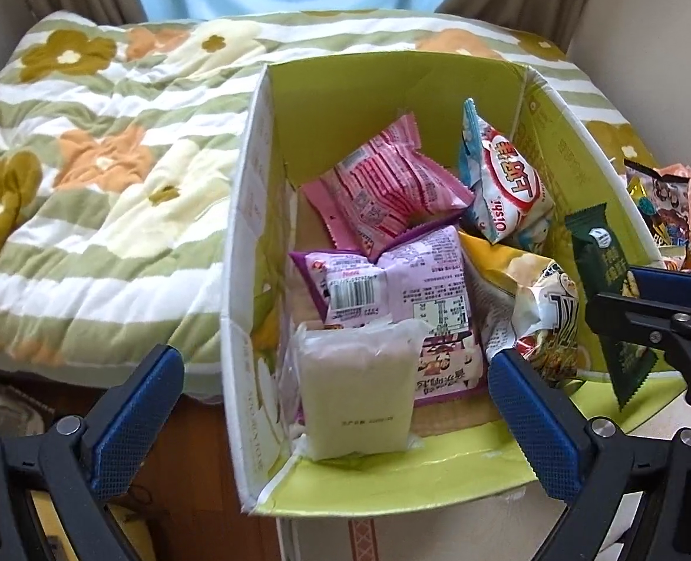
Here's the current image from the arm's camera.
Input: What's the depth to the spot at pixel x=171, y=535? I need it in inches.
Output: 29.0 in
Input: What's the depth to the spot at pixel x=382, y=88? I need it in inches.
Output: 12.3 in
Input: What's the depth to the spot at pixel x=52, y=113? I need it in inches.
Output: 22.4 in
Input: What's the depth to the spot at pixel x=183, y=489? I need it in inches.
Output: 31.8 in
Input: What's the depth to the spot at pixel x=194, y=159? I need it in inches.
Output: 25.2 in
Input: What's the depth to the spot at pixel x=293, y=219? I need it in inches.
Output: 13.5 in
